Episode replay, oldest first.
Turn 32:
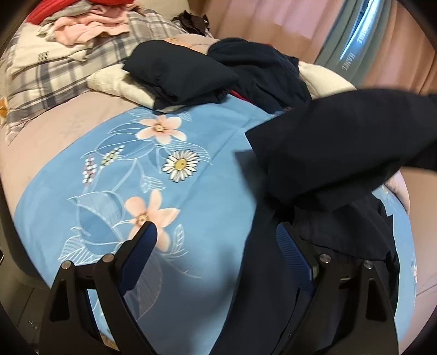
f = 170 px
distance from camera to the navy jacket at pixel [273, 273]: 19 centimetres
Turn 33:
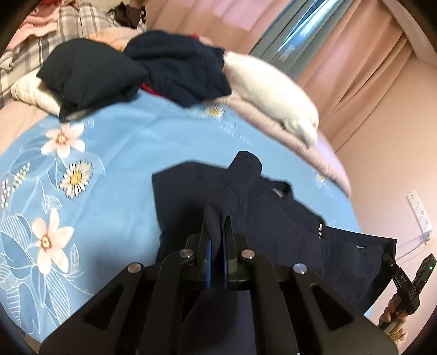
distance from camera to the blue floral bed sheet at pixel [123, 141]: 29 centimetres
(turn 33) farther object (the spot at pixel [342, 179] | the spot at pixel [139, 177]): The spot at pixel [342, 179]
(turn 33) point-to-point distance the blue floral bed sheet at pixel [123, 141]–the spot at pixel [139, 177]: 9 centimetres
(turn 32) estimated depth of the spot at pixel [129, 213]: 20 centimetres
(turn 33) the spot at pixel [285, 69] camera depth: 103 centimetres
